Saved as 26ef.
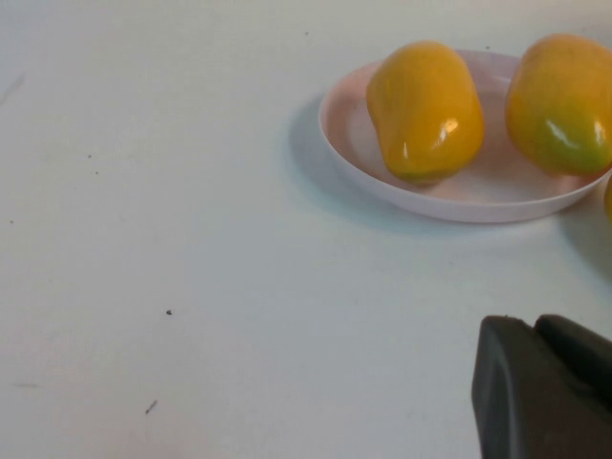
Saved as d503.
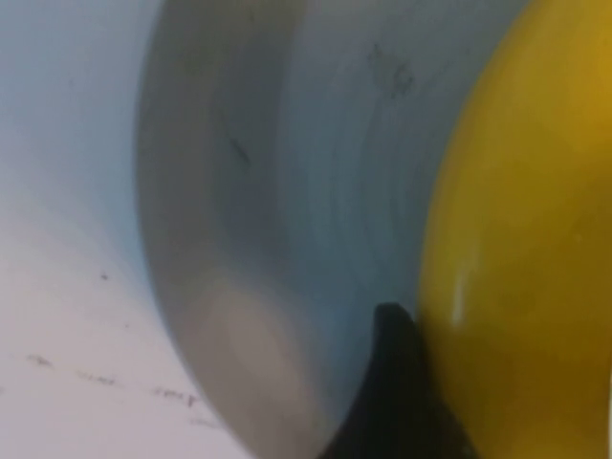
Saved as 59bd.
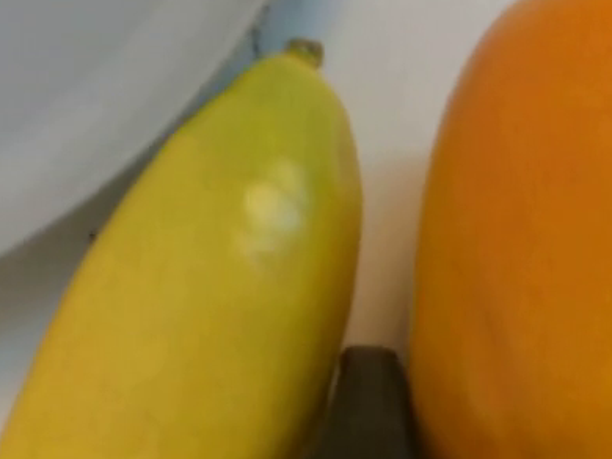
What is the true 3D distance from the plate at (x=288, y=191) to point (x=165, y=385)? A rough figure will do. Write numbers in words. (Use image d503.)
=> Sixty millimetres.
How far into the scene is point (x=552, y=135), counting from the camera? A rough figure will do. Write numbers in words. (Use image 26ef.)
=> Three hundred four millimetres.
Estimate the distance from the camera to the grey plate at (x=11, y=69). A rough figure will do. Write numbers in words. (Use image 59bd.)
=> One hundred twenty-nine millimetres.
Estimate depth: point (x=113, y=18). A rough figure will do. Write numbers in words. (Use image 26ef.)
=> Five hundred fifty-six millimetres.
